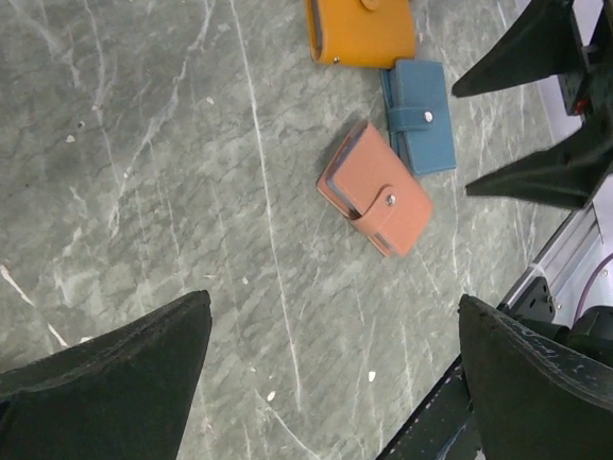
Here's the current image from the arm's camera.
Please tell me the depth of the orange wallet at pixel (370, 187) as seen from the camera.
38.1 centimeters
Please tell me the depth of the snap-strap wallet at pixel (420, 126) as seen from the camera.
41.7 centimeters
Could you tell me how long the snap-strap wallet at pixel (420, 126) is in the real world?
10.4 centimeters
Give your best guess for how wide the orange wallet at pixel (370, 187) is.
6.8 centimeters
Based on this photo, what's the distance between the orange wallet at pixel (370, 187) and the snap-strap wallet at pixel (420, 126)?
8.4 centimeters
